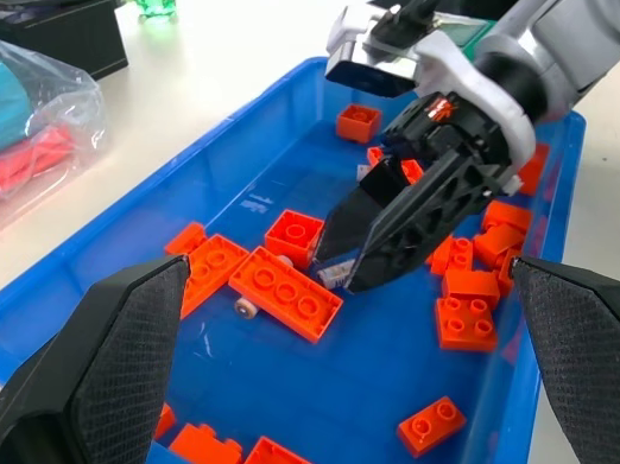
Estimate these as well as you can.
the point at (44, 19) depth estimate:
17.4 in
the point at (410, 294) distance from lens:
11.1 in
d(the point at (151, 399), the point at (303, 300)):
7.4 in
